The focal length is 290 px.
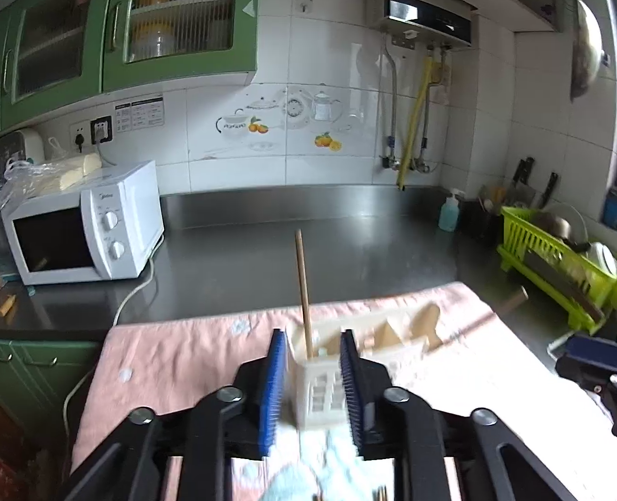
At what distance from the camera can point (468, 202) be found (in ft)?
3.304

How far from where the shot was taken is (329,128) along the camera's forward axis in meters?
0.961

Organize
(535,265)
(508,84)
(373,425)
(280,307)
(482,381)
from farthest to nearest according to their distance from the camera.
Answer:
(508,84)
(535,265)
(280,307)
(482,381)
(373,425)

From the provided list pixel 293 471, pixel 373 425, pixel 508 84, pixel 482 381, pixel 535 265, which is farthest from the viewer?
pixel 508 84

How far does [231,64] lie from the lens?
530 mm

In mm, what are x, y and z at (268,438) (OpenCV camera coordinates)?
(-11, 50, 67)

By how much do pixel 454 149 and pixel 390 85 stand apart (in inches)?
14.14

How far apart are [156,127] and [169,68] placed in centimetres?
36.8

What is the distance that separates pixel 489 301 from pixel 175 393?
0.694 m

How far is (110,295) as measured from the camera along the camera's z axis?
0.586 metres

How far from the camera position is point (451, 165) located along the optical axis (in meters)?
1.055

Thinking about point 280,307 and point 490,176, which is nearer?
point 280,307

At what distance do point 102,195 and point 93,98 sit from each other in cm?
26.4

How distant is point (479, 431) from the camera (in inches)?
2.14

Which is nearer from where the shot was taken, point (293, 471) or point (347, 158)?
point (293, 471)

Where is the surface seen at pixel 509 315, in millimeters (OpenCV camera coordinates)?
(472, 146, 560)

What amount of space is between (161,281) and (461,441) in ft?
2.348

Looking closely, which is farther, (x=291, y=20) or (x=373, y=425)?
(x=291, y=20)

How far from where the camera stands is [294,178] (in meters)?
1.014

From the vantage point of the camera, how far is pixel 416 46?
86.1 cm

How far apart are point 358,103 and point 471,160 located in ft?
1.552

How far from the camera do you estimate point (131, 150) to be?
816mm

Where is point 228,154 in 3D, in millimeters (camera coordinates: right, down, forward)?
(-266, -322, 921)
